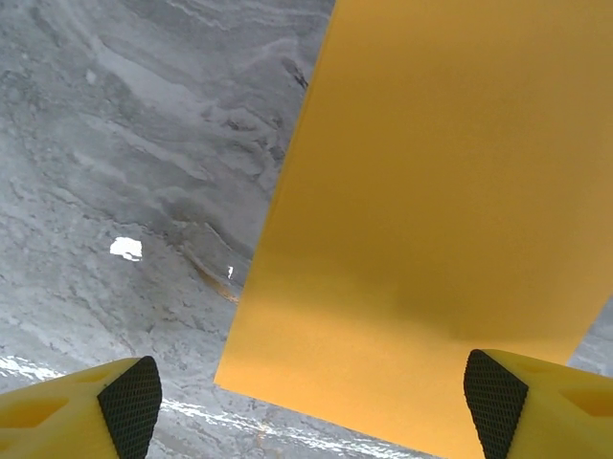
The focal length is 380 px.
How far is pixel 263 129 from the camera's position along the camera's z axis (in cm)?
8.9

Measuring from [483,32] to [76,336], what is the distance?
13.3 centimetres

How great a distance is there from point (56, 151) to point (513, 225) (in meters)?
0.117

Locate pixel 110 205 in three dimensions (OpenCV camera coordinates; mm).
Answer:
(-51, -6, 96)

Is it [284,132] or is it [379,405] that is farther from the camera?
[379,405]

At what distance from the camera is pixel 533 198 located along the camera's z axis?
9.4 cm

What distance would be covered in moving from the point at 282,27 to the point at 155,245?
0.062 metres

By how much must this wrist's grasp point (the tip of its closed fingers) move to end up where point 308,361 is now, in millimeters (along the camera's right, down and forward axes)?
(-1, 4, 17)

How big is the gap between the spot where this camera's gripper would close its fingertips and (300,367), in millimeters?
19

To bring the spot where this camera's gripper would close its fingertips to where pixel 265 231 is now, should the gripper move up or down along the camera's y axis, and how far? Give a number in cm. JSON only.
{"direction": "up", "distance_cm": 3.5}

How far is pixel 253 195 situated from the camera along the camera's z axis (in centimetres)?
9.5

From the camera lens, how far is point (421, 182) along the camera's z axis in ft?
0.305

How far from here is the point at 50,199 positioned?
3.75 inches

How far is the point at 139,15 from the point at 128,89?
1.6 cm

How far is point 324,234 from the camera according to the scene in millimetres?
98

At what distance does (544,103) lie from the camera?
8.7 centimetres

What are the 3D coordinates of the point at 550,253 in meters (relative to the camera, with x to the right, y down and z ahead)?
(0.065, 0.006, 0.099)

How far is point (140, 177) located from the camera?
0.093 m

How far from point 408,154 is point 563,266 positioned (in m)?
0.054

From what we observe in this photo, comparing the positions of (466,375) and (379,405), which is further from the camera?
(379,405)

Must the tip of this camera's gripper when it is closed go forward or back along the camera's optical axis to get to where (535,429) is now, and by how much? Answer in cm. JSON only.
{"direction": "back", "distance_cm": 2.7}

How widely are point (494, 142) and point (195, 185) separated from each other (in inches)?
2.92

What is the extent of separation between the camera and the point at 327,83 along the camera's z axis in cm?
8.6

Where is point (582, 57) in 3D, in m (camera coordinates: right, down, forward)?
(0.062, -0.039, 0.084)
